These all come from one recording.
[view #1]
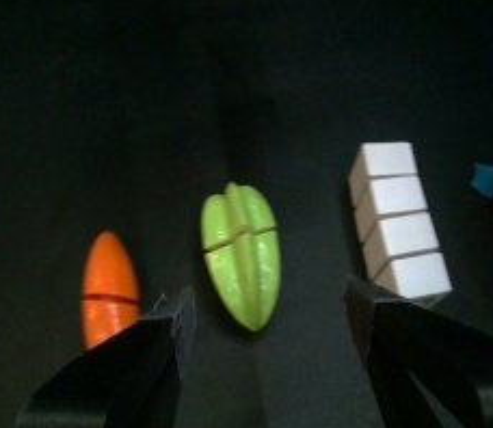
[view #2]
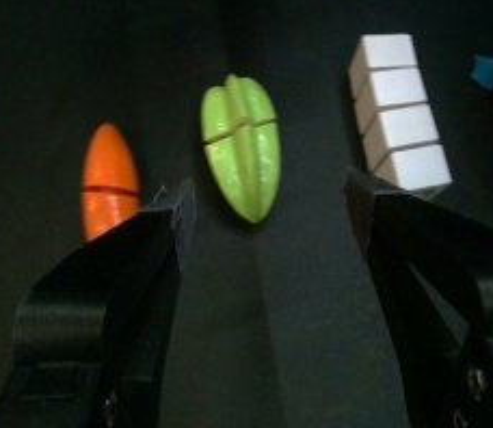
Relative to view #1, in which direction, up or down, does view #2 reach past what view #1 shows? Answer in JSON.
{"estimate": "down"}
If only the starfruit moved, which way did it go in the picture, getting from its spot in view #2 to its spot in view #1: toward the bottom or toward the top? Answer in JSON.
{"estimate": "toward the bottom"}
